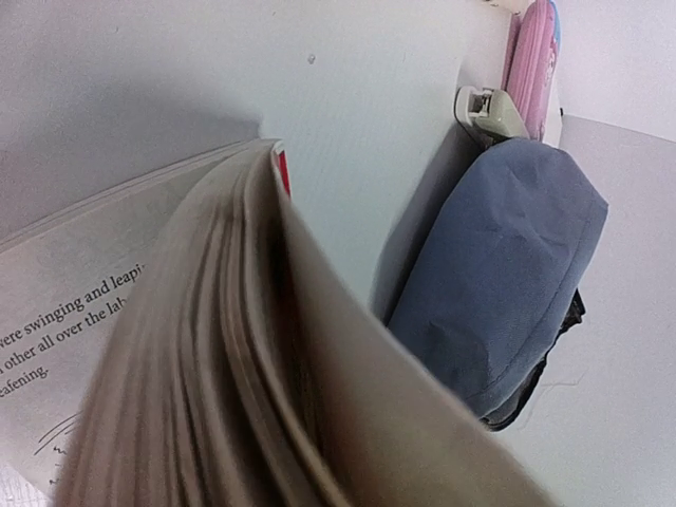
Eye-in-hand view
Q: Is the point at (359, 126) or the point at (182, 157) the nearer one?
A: the point at (182, 157)
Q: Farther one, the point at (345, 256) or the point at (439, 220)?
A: the point at (439, 220)
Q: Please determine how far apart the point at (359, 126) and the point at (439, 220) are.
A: about 0.093 metres
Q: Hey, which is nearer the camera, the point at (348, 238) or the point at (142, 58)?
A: the point at (142, 58)
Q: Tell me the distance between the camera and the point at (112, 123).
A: about 0.086 metres
